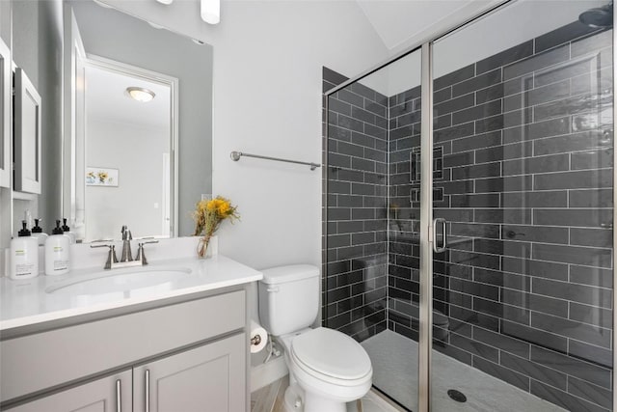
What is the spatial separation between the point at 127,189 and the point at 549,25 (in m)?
2.37

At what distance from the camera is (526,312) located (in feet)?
5.38

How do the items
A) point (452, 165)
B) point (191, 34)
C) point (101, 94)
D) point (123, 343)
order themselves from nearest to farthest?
point (123, 343)
point (101, 94)
point (191, 34)
point (452, 165)

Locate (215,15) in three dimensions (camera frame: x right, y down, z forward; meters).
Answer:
(-0.48, -0.98, 1.43)

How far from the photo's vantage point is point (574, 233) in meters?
1.42

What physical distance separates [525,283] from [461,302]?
1.23 ft

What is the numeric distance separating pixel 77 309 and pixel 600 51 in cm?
225

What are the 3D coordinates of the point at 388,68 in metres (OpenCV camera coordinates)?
(0.53, -0.90, 1.82)

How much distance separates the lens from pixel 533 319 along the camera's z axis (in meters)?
1.62

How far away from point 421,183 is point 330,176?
2.44ft

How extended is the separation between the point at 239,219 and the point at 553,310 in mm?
1844

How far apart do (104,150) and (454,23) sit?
176cm

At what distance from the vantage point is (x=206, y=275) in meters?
1.08

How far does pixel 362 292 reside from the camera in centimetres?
213

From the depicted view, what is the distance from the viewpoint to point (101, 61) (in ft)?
4.09

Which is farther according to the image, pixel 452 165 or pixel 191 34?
pixel 452 165

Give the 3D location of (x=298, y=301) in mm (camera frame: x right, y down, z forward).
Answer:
(-59, 557, 1611)

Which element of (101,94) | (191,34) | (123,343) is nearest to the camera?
(123,343)

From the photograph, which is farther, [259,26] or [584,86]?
[259,26]

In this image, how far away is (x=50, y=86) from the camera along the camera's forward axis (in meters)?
1.12

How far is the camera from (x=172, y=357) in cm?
89

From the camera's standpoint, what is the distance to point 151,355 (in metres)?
0.85

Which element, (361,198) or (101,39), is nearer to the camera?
(101,39)
